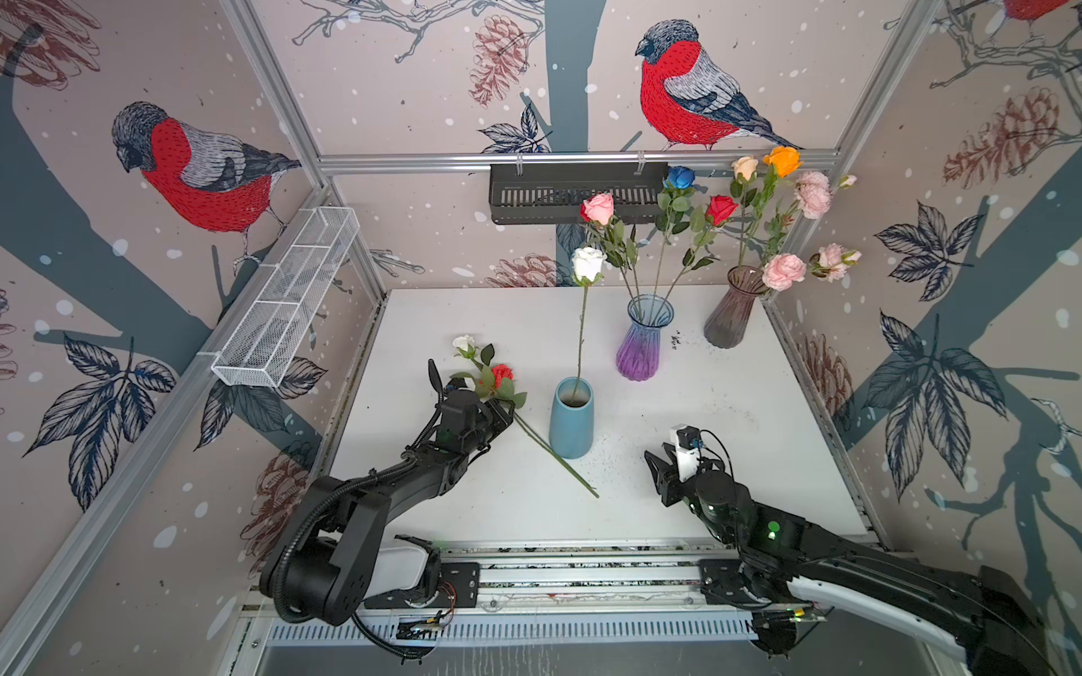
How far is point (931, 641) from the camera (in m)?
0.511
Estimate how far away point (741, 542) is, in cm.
60.9
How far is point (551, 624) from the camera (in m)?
0.711
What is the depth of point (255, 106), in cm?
80.0
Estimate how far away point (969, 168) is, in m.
0.656
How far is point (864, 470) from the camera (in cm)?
90.6
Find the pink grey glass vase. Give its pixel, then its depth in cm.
(726, 325), 107.2 cm
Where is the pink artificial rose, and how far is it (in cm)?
(622, 253), 86.7 cm
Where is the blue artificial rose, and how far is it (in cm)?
(676, 198), 85.4 cm
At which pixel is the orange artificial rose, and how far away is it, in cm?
(785, 160), 88.5 cm
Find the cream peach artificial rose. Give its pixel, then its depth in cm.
(745, 167), 90.1 cm
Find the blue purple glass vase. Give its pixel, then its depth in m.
(639, 351), 1.098 m
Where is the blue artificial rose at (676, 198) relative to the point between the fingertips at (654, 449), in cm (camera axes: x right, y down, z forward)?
5.7, -51.2, 4.4
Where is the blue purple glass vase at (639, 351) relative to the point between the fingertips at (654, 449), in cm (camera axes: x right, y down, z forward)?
3.0, -17.6, 28.7
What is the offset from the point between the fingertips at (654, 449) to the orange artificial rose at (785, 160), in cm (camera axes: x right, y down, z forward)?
30.1, -60.2, 7.5
